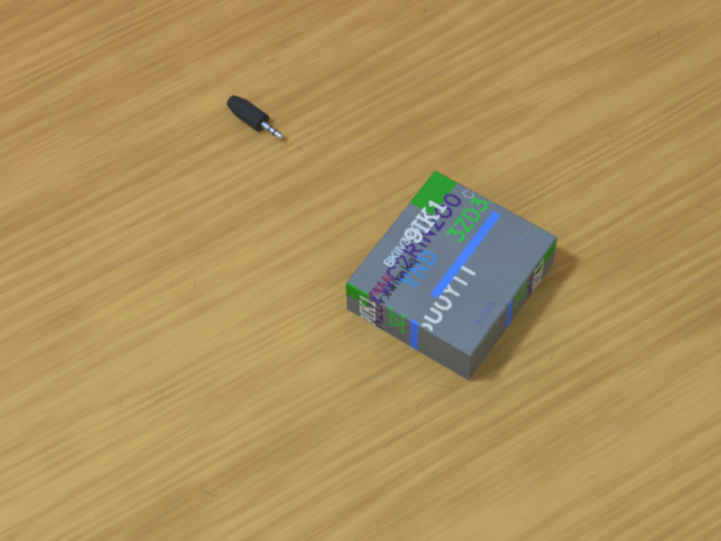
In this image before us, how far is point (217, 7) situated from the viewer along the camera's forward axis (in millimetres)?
879

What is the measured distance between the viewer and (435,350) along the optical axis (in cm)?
75.3

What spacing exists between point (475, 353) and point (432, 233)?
0.066m

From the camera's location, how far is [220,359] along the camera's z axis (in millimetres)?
766

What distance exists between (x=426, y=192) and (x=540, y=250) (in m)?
0.064

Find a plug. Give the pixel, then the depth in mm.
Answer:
(251,115), 828 mm

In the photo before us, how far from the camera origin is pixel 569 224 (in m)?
0.802

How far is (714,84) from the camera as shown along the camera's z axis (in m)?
0.845

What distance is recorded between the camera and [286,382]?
759 mm

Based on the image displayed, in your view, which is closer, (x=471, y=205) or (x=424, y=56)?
(x=471, y=205)

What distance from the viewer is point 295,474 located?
73.5cm

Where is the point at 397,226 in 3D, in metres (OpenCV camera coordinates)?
(0.018, -0.021, 0.771)

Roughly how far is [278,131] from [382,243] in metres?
0.100

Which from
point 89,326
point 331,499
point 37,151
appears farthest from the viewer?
point 37,151

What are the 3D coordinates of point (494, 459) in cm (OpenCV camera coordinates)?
(6.2, 8.8, 73.7)

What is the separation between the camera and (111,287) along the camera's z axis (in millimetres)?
788

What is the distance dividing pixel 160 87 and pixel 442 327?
221mm

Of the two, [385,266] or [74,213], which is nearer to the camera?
[385,266]
